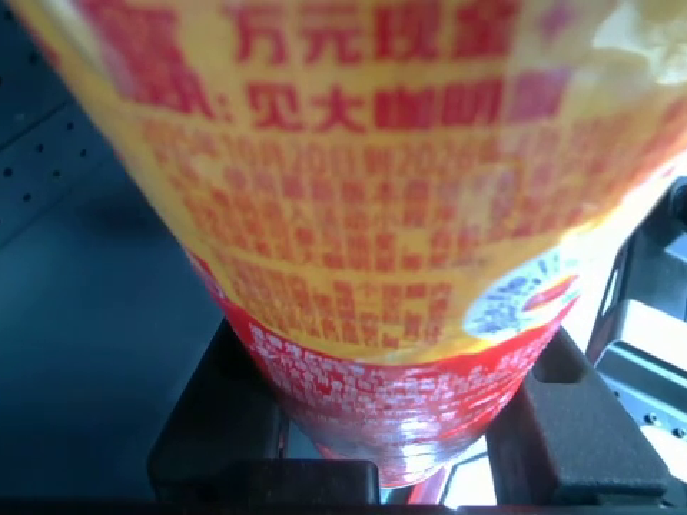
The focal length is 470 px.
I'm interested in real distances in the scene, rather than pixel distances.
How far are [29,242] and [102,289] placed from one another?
5.9 cm

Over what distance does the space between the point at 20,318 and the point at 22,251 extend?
0.153 feet

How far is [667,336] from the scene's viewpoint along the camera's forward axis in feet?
1.213

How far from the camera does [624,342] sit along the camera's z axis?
0.366m

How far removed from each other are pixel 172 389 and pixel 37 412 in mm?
71

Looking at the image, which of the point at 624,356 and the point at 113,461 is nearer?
the point at 113,461

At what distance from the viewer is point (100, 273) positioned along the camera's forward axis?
0.977ft

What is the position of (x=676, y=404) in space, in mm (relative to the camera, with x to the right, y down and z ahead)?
(257, 113, 358)

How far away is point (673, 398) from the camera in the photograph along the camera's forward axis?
359 millimetres

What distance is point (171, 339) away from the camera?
0.280m

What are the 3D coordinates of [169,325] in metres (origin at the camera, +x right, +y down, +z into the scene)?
(-0.106, 0.041, 0.285)

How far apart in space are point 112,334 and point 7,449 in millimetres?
76

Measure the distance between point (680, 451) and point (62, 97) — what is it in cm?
48.6

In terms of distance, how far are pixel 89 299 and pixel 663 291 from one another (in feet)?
1.457

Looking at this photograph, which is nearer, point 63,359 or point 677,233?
point 63,359

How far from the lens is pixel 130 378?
26.6 cm

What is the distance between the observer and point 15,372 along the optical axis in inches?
10.19

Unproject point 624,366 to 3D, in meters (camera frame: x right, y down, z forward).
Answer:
(0.223, 0.087, 0.370)

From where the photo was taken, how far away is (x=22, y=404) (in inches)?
9.89

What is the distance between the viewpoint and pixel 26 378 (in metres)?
0.259
